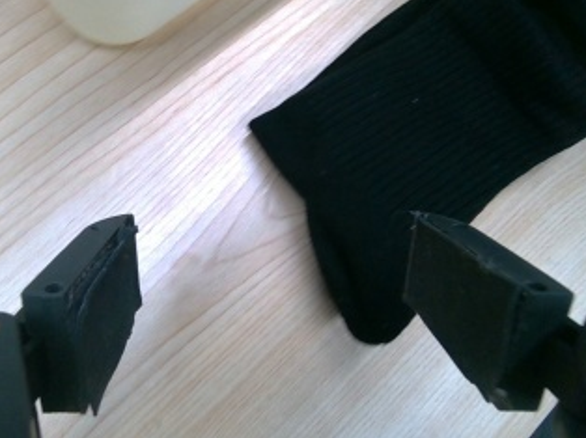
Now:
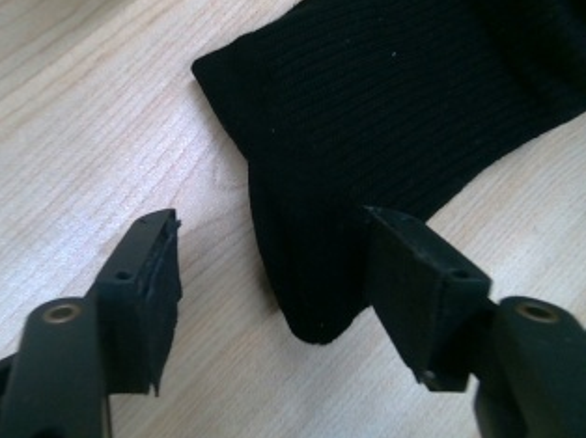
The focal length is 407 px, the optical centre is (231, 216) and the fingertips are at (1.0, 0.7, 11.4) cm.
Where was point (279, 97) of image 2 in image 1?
[321, 145]
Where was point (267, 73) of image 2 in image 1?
[313, 127]
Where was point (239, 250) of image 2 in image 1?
[289, 268]
